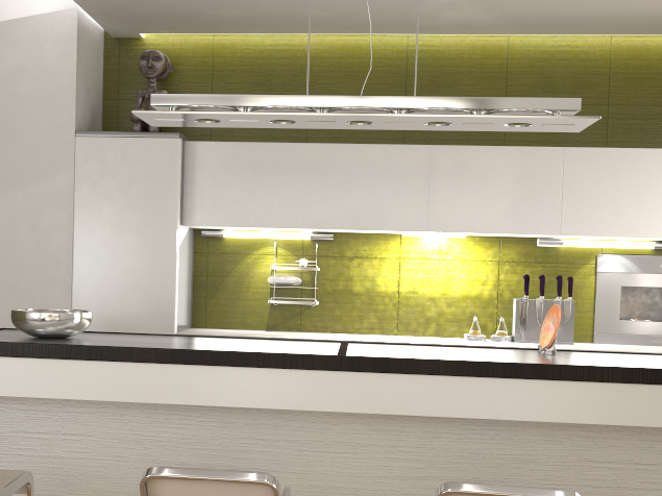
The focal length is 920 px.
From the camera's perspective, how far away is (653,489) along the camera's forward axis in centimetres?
334

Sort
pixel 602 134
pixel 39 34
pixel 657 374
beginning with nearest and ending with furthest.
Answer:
pixel 657 374 < pixel 39 34 < pixel 602 134

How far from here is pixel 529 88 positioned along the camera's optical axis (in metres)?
4.99

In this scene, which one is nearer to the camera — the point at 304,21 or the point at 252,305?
the point at 304,21

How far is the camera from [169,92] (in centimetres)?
506

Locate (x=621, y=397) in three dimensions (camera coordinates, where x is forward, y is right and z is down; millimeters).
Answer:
(3144, 968, 502)

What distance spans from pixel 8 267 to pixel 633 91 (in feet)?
11.0

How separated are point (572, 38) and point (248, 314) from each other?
2232mm

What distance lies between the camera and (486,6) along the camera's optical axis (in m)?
4.42

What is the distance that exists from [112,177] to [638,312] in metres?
2.80

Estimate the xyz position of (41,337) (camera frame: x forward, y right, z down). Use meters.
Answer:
(3.47, -1.11, 0.34)

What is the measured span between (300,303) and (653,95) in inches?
83.2

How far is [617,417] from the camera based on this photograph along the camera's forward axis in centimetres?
314

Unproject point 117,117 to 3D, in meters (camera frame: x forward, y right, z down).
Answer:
(5.07, -1.18, -0.72)

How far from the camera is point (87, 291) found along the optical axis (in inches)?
180

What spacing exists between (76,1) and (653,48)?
293cm

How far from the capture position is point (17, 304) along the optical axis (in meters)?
4.59

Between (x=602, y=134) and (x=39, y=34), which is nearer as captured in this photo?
(x=39, y=34)

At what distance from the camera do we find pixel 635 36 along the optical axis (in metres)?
4.98

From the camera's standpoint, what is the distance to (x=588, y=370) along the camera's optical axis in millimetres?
3146

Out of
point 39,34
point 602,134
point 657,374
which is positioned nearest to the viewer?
point 657,374

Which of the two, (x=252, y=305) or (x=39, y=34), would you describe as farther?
(x=252, y=305)

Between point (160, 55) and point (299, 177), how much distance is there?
101 centimetres
